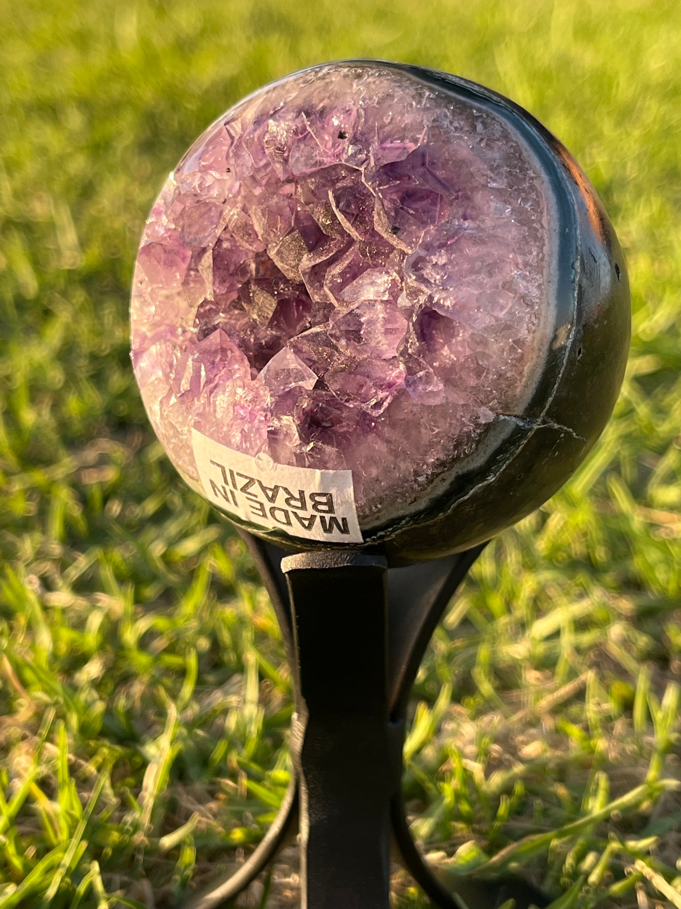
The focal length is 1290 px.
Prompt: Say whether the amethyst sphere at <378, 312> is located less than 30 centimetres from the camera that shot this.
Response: Yes

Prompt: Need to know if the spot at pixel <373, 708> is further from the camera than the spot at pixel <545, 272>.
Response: Yes

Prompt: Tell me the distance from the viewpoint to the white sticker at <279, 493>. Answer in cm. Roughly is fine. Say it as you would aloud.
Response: Nineteen centimetres

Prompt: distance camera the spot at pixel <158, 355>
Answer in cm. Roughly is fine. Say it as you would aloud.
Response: Twenty centimetres

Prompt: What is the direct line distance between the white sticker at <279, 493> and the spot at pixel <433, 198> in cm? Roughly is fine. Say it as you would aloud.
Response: Five centimetres

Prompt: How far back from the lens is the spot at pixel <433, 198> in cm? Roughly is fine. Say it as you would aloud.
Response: Eighteen centimetres

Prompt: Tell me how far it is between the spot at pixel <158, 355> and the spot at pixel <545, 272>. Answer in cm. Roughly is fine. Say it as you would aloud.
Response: Six centimetres

